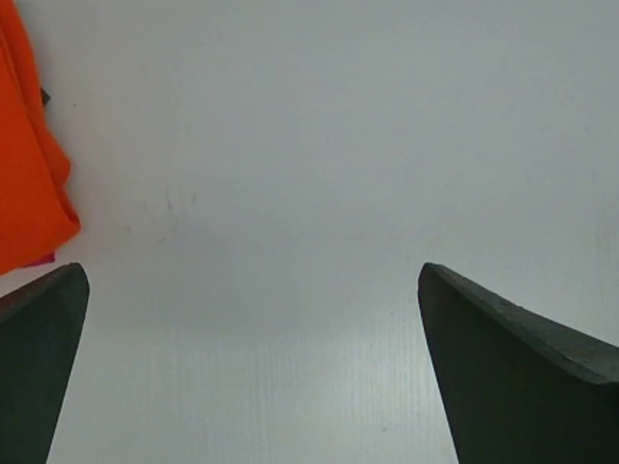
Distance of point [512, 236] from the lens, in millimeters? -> approximately 434 mm
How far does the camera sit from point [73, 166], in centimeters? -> approximately 44.0 cm
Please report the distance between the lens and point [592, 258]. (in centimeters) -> approximately 43.2 cm
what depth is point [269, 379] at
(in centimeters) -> approximately 41.9 cm
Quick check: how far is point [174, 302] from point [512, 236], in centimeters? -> approximately 25.8 cm
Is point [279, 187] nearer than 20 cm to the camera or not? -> no
